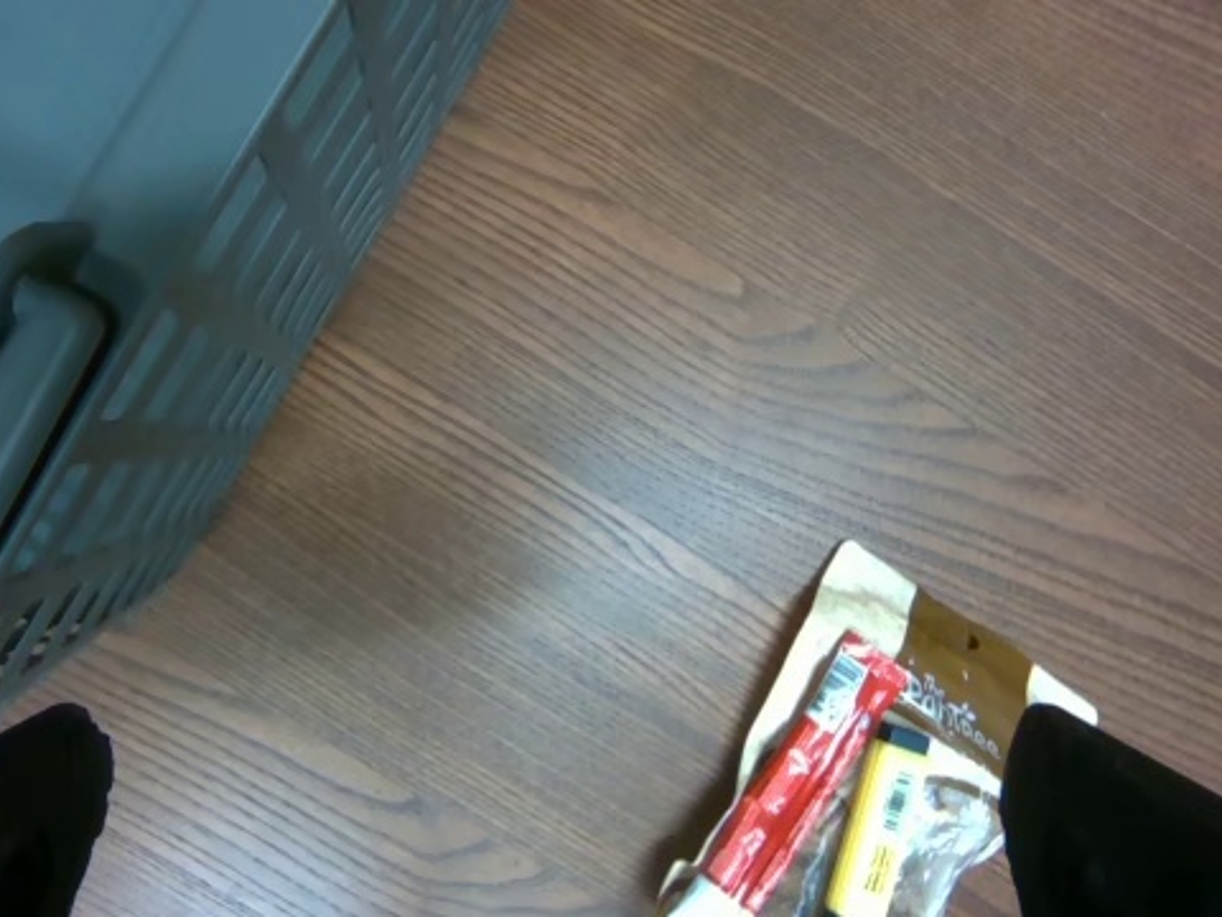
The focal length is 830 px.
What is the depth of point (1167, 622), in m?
0.41
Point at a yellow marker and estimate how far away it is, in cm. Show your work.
Pixel: (887, 798)
Endpoints: (851, 815), (909, 834)
Size in pixels = √((909 - 851)² + (834 - 815)²) = 61 px
Actual size ≈ 2.8 cm
Depth = focal length × actual size / size in pixels = 830 × 2.8 / 61 = 38.1 cm
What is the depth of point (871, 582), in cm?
39.3
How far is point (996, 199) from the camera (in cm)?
40.7
